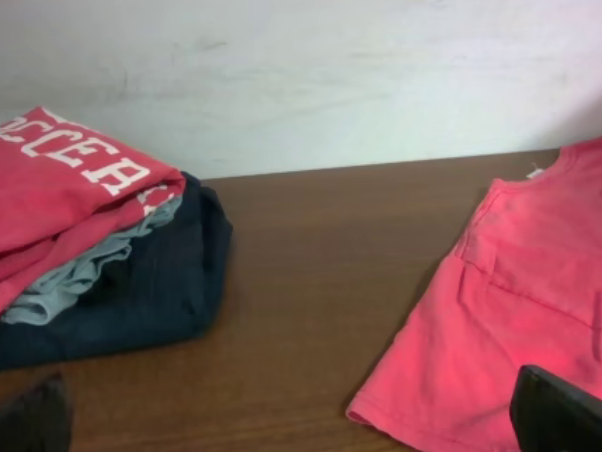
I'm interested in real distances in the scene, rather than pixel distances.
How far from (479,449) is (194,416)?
0.17 metres

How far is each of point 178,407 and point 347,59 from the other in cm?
44.5

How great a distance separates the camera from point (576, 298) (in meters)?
0.37

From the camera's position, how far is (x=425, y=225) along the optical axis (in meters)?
0.48

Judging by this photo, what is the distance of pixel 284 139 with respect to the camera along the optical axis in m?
0.61

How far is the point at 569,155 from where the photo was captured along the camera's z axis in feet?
2.03

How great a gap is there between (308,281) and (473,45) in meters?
0.38

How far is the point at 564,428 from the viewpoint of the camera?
0.08m

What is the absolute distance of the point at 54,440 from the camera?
87 mm

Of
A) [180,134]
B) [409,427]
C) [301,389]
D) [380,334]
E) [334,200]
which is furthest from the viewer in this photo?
[180,134]

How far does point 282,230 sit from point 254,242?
0.116ft

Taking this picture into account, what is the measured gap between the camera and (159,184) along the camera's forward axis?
41.2cm

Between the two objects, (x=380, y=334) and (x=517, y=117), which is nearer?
(x=380, y=334)

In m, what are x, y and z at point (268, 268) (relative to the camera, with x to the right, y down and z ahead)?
(-0.031, 0.041, 0.432)

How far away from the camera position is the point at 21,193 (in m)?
0.32

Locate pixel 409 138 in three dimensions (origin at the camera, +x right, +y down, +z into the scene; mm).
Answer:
(147, -120, 626)

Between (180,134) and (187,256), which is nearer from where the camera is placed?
(187,256)

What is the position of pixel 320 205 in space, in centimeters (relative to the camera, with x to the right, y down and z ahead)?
(2.3, -2.4, 53.7)

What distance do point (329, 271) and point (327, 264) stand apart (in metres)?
0.01

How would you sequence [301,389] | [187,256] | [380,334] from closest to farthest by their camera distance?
[301,389] → [380,334] → [187,256]

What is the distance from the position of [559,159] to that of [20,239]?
0.62 metres

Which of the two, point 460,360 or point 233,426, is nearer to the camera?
point 233,426

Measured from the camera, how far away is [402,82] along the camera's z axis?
1.927 feet
